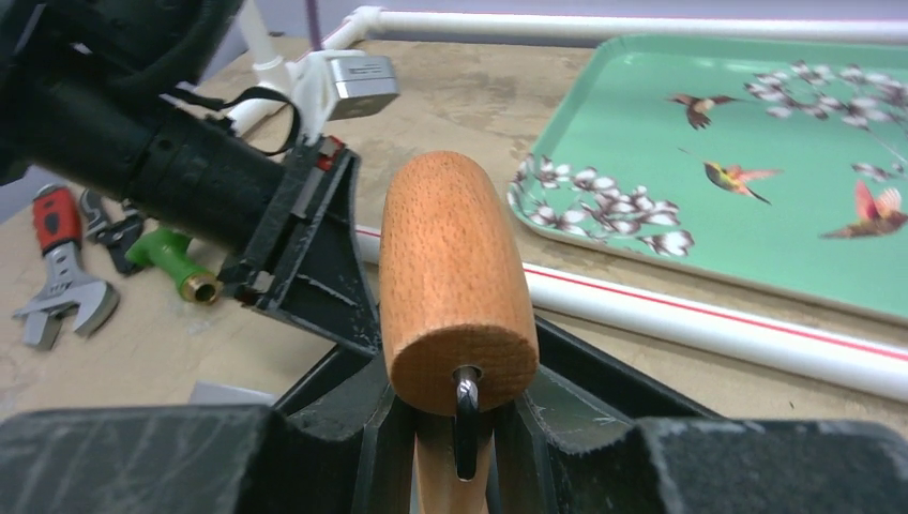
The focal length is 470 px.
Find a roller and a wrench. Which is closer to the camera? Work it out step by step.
Roller: pixel (458, 327), depth: about 7.5 cm
Wrench: pixel (74, 289), depth: about 36.4 cm
Depths: 7.5 < 36.4
Closer: roller
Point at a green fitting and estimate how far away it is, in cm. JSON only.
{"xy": [159, 248], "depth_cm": 36.2}
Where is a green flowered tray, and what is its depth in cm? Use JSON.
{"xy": [713, 166], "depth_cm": 35.7}
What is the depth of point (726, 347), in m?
0.245
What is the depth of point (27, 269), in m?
0.417
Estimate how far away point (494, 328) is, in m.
0.076
